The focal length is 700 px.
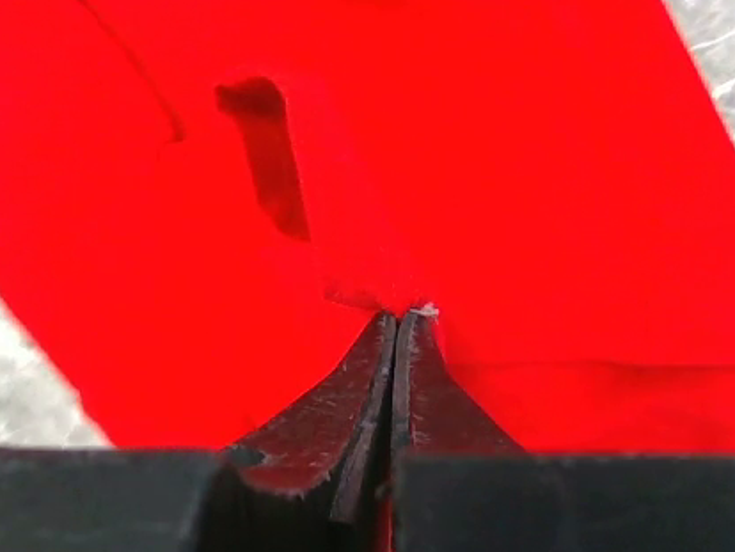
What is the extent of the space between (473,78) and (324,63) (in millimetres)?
57

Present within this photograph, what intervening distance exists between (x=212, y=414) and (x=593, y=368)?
0.155 m

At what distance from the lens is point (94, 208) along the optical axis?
0.257 metres

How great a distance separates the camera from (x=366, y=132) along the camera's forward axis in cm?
26.5

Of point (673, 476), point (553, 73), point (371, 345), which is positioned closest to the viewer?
point (673, 476)

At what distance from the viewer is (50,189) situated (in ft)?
0.836

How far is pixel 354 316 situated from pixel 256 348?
3.9 centimetres

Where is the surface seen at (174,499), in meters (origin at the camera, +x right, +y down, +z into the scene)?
(-0.009, 0.010, 0.034)

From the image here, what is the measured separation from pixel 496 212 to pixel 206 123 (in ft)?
0.378

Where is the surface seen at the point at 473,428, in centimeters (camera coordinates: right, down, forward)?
(1.3, 1.9, 8.6)

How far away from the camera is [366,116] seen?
0.264m

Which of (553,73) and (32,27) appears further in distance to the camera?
(553,73)

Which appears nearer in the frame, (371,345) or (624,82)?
(371,345)

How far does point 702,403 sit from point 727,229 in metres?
0.076

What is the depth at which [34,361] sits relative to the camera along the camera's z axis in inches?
10.75

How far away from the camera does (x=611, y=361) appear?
11.34 inches

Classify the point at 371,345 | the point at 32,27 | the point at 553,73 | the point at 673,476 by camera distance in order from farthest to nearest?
the point at 553,73 → the point at 32,27 → the point at 371,345 → the point at 673,476

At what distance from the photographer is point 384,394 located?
0.331ft

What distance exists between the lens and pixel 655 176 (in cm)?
27.9

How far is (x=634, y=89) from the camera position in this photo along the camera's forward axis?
0.272 metres

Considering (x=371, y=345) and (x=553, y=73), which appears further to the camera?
(x=553, y=73)

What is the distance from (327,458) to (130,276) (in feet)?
0.666

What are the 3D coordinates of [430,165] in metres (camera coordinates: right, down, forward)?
(0.025, -0.043, 0.269)
